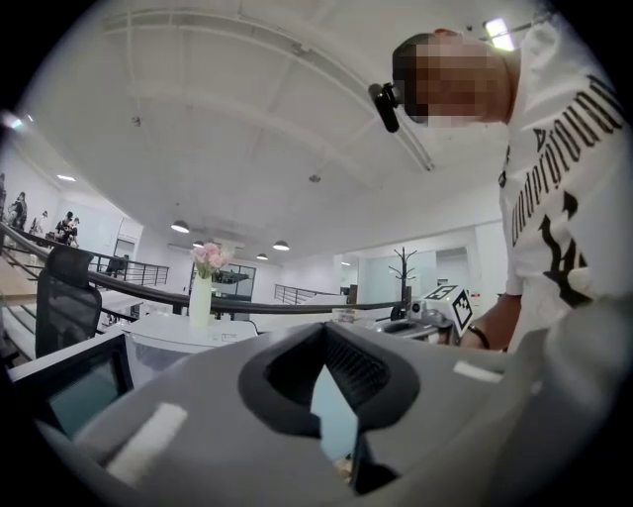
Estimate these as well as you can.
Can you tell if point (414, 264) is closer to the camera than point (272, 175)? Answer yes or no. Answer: No
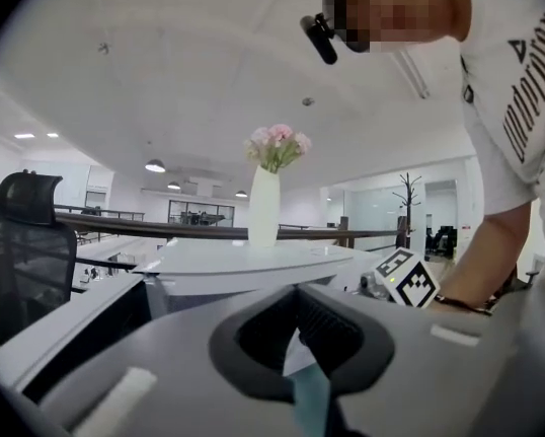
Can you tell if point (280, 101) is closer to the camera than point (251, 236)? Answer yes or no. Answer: No
